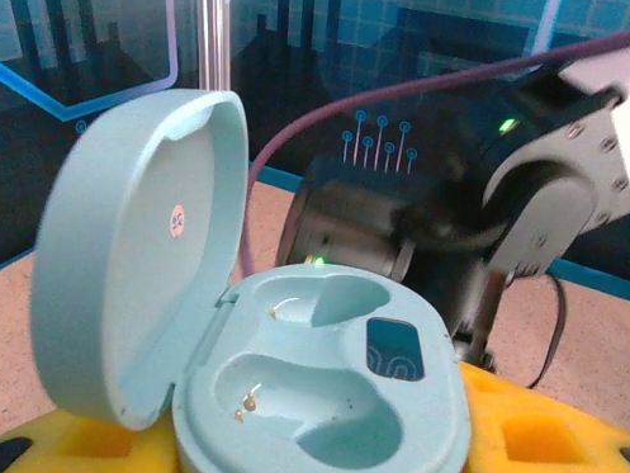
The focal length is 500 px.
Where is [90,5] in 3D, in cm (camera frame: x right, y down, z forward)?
(-28.6, -29.4, 61.0)

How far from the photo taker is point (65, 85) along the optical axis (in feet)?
2.028

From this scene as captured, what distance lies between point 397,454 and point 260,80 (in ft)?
2.692

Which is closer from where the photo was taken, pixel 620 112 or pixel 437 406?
pixel 437 406

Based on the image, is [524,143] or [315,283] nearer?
[315,283]

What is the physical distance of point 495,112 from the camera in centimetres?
24.0

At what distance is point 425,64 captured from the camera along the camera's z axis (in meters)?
0.677

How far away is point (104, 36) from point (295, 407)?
70.0 cm

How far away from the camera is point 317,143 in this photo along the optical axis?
826 mm

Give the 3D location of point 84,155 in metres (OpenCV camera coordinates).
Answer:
(-0.025, -0.009, 0.053)

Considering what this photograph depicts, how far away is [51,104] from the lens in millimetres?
611

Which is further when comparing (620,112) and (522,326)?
(522,326)

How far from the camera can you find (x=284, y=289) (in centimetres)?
9.3

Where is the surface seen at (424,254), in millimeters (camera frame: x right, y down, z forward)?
(57, 9, 258)

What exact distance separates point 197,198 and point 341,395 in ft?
0.145

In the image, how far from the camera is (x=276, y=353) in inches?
2.86

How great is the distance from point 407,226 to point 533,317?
16.80 inches

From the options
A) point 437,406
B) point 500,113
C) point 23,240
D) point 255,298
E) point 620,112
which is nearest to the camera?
point 437,406

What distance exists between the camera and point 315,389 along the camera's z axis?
0.233ft

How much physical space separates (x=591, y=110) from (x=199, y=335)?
0.629 ft

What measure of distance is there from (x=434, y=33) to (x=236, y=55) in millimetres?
340

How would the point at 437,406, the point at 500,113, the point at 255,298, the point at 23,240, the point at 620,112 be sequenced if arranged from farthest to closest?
the point at 23,240 > the point at 500,113 > the point at 620,112 > the point at 255,298 > the point at 437,406

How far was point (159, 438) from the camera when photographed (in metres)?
0.064
